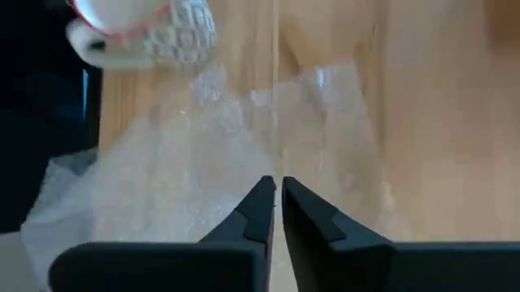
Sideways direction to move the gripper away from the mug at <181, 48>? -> right
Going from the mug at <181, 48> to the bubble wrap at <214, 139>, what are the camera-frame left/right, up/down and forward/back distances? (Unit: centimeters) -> right: 2.8, down: 7.7 and back: 0.3
